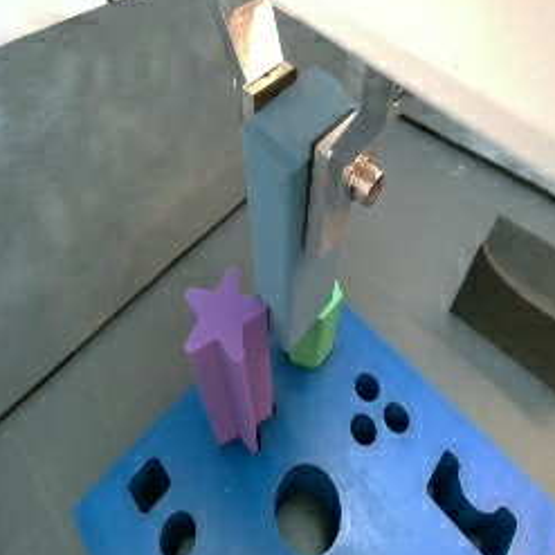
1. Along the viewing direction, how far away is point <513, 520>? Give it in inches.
9.0 inches
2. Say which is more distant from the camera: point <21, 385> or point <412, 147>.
point <412, 147>
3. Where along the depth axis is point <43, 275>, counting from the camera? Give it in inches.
12.6 inches
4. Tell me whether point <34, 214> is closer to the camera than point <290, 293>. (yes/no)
no
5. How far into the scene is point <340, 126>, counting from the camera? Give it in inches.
4.8 inches
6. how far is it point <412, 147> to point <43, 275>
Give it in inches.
19.2 inches
